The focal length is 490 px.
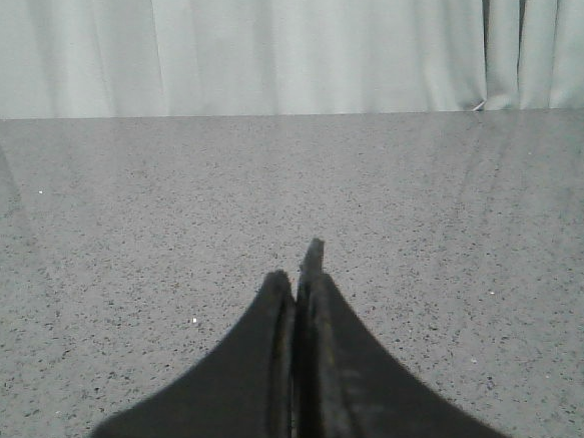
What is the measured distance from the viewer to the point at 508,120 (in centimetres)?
75.0

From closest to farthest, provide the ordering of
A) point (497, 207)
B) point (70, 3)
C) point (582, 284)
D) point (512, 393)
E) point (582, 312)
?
1. point (512, 393)
2. point (582, 312)
3. point (582, 284)
4. point (497, 207)
5. point (70, 3)

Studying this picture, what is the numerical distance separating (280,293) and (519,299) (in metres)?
0.32

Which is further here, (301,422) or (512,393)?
(512,393)

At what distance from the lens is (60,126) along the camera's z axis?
787mm

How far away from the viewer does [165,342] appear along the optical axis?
1.138 ft

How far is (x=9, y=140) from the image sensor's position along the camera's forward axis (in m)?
0.73

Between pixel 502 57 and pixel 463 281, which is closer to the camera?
pixel 463 281

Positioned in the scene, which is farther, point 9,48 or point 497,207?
point 9,48

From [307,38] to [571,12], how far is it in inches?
16.03

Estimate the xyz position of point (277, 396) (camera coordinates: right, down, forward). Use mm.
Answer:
(-2, 26, 73)

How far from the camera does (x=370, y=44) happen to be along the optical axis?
0.76m

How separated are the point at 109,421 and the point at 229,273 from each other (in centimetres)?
35.8

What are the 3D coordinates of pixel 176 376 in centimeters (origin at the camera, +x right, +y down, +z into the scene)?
(-7.3, 9.9, 31.8)

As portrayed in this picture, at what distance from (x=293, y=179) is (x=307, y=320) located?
481 millimetres

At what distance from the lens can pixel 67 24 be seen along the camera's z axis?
2.488 feet

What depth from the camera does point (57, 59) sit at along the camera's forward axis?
784mm

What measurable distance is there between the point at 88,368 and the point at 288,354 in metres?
0.27

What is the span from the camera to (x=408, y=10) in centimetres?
73.7

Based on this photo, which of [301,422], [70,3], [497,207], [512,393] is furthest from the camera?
[70,3]

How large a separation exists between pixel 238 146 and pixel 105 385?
42.4 cm

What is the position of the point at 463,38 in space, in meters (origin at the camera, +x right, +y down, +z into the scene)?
(0.267, -0.281, 0.752)

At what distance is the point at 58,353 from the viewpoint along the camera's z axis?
0.34 m
